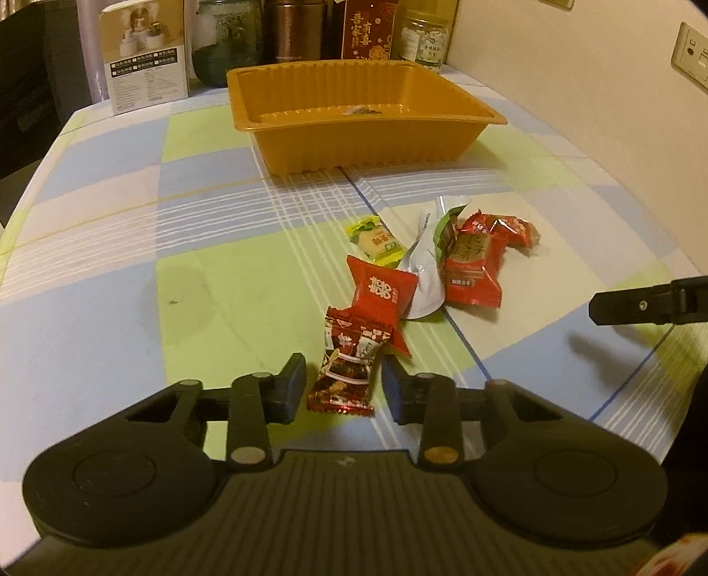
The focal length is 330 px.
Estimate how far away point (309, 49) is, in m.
0.472
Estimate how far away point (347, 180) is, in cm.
29.6
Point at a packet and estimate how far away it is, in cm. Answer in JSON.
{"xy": [370, 235], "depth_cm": 23.6}
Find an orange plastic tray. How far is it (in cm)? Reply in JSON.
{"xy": [293, 107], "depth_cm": 38.9}
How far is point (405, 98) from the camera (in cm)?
42.3
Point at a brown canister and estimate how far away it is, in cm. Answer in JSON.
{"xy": [293, 26], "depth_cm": 42.7}
